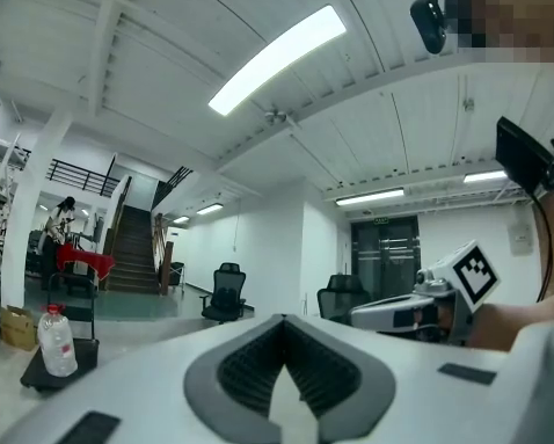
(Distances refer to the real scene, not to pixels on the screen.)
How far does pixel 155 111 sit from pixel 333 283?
2923mm

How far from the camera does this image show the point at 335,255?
149.41 inches

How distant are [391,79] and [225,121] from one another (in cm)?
185.4

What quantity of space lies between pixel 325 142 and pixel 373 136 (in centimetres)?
65.7

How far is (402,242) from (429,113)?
11.575 feet

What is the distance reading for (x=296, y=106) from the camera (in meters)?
1.73

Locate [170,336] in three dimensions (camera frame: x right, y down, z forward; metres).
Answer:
(-1.535, 1.622, 2.015)

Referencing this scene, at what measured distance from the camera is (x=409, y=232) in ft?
12.85

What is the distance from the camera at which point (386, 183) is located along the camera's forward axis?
2.87 m

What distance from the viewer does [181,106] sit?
1748 mm

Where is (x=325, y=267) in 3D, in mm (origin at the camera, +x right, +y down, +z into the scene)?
(970, 916, 3388)

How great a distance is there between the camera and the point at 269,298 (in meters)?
3.04

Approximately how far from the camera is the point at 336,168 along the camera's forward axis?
9.335ft

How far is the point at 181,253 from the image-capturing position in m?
5.43

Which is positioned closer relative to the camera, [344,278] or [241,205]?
[344,278]

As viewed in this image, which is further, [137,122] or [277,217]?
[277,217]

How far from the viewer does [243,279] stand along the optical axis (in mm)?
2685

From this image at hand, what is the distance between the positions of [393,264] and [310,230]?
2787mm

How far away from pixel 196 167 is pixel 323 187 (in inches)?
96.05

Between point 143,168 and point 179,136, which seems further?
point 143,168

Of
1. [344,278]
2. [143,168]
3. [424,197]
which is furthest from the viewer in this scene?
[143,168]

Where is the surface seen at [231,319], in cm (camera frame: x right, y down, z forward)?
(-60.9, 126.9, 207.4)

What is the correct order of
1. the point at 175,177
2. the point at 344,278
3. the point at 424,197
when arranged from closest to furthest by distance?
the point at 344,278, the point at 424,197, the point at 175,177
